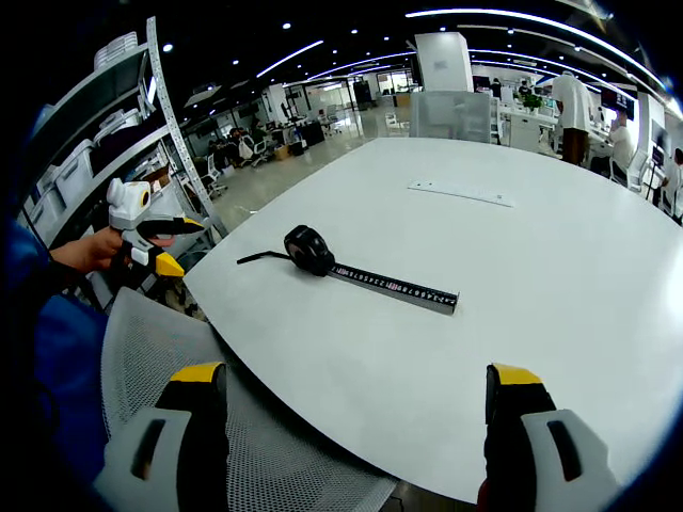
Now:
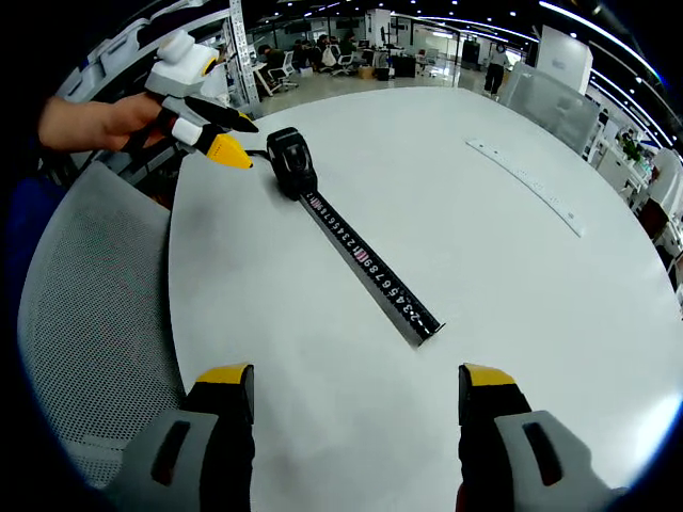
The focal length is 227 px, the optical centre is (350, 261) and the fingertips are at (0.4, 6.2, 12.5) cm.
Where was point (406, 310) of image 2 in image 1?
[435, 299]
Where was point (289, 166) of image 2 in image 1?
[316, 253]
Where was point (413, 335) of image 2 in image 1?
[446, 308]
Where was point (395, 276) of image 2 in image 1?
[418, 286]
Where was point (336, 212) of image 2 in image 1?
[360, 270]
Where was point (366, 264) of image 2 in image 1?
[399, 289]
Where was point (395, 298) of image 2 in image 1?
[426, 296]
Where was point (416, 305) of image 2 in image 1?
[439, 293]
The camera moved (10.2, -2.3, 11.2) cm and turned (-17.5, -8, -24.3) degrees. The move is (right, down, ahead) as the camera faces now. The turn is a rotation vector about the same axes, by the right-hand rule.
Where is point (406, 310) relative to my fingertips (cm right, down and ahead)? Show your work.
In image 1: (435, 299)
Lens distortion: too large to triangulate
Depth ~ 18.3 cm
Right of the camera ~ 4.7 cm
Down from the camera ~ 4.1 cm
Offset = (right, down, depth) - fingertips = (4.7, 4.1, 18.3) - (0.4, 6.2, 12.5) = (4.3, -2.1, 5.8) cm
Between the fingers? no
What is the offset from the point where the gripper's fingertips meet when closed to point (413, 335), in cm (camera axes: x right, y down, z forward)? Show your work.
In image 1: (446, 308)
Lens distortion: too large to triangulate
Depth ~ 18.0 cm
Right of the camera ~ 5.3 cm
Down from the camera ~ 6.3 cm
Offset = (right, down, depth) - fingertips = (5.3, 6.3, 18.0) - (0.4, 6.2, 12.5) = (4.9, 0.1, 5.5) cm
Between the fingers? no
